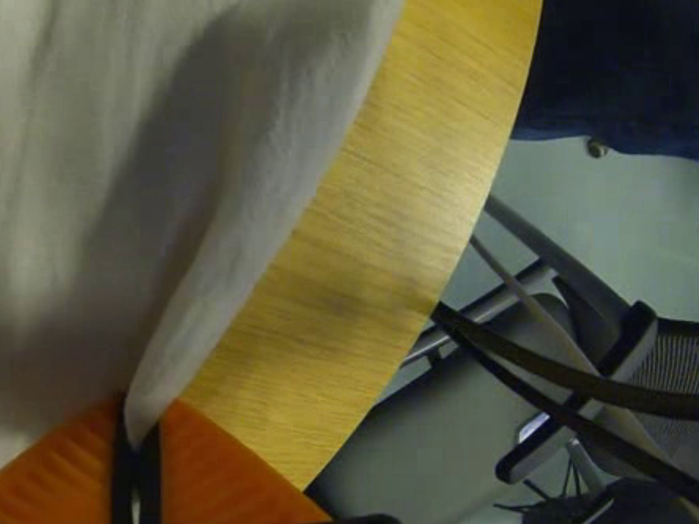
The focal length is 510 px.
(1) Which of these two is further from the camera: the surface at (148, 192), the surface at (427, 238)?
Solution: The surface at (427, 238).
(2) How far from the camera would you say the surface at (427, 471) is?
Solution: Roughly 61.5 centimetres.
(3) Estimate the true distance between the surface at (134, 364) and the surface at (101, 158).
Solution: Roughly 6.8 centimetres.
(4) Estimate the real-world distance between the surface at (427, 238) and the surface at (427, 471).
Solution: Roughly 55.9 centimetres.
